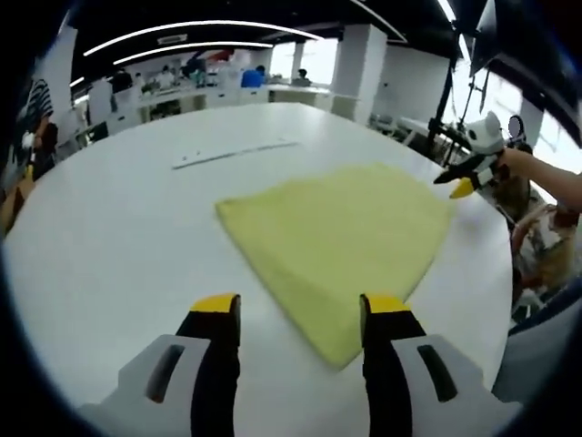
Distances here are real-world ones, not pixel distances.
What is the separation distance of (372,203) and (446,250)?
5.60 inches

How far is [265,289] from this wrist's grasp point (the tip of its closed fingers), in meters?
0.05

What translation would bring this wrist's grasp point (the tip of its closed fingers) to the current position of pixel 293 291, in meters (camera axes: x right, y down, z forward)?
(-0.003, 0.016, 0.035)

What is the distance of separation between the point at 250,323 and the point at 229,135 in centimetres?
45.1

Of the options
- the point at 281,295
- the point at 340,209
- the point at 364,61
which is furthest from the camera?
the point at 364,61

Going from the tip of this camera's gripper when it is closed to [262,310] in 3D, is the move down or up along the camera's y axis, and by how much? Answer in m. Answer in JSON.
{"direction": "down", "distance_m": 0.029}

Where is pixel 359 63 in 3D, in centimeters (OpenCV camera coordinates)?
(121.6, -306.1, 286.3)

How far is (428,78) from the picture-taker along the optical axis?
268.7cm

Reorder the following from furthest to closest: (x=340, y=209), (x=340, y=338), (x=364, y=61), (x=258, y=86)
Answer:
(x=364, y=61)
(x=258, y=86)
(x=340, y=209)
(x=340, y=338)

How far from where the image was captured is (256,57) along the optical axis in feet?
14.45

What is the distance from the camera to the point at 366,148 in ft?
1.59

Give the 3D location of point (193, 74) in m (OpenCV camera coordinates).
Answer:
(-3.077, -4.087, 3.845)

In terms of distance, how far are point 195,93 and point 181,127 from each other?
1.75 m

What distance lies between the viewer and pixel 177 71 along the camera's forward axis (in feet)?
11.56

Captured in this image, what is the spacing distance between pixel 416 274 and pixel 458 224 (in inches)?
7.99

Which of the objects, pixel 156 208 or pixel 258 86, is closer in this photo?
pixel 156 208

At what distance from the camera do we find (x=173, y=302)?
5.13 inches

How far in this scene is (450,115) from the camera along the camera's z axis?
8.913 feet

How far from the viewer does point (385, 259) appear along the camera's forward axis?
0.651 feet

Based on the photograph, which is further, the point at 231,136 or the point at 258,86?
the point at 258,86

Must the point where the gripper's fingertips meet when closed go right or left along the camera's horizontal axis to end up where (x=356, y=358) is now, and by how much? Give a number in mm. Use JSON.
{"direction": "right", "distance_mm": 49}

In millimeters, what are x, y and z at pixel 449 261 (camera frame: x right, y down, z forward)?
(214, 66, 208)

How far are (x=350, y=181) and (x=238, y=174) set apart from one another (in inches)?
7.45

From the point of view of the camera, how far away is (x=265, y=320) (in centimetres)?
13.9

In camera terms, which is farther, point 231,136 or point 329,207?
point 231,136

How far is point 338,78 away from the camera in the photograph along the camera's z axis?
3.40 meters

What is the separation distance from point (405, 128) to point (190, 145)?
7.651 ft
